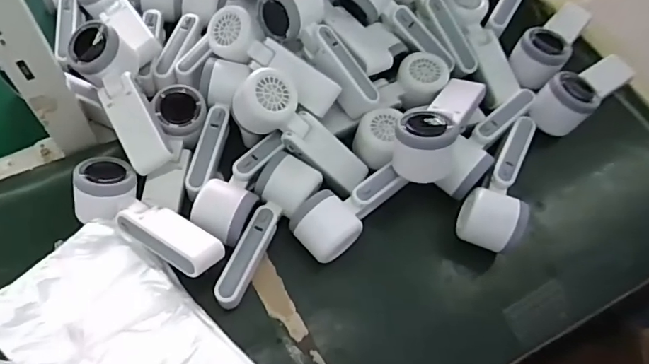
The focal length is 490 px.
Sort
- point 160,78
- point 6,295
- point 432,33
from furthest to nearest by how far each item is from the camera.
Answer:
1. point 432,33
2. point 160,78
3. point 6,295

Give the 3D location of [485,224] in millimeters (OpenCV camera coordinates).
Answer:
(162, 44, 515)

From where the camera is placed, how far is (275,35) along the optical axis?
0.540 metres

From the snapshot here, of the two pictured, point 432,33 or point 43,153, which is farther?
point 432,33

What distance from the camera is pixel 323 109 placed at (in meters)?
0.523

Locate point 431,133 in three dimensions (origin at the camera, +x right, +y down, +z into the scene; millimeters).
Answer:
(99, -45, 478)

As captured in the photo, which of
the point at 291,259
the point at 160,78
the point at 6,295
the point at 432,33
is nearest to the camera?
the point at 6,295

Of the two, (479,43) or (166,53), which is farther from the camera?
(479,43)

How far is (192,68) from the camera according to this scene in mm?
556

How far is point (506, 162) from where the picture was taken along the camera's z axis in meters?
0.545

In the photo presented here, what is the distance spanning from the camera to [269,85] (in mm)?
486

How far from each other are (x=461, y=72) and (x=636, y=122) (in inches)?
8.93

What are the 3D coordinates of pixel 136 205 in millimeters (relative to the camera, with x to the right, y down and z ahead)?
(-182, 23, 455)

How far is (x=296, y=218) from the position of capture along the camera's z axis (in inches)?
19.10

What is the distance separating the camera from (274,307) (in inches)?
18.84

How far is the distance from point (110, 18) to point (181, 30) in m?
0.085

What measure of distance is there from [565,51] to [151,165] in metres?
0.495

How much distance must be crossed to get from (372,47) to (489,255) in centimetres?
26.1

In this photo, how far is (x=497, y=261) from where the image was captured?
21.19 inches

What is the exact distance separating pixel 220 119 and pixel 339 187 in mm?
146

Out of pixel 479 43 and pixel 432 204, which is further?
pixel 479 43

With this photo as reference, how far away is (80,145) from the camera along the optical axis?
0.510 meters

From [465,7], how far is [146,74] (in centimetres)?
39.6
